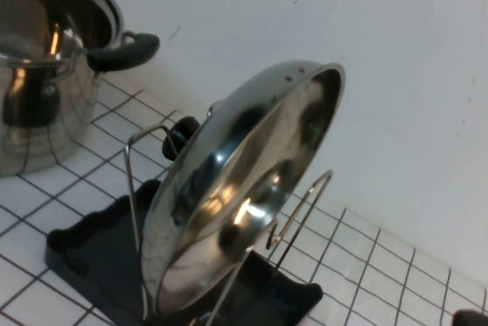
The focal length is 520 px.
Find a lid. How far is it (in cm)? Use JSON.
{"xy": [246, 181], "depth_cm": 42.6}
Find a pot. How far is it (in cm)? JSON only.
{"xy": [63, 38], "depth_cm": 56.7}
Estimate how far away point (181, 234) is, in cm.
31.0
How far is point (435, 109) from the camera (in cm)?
57.0
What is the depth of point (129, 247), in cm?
47.9
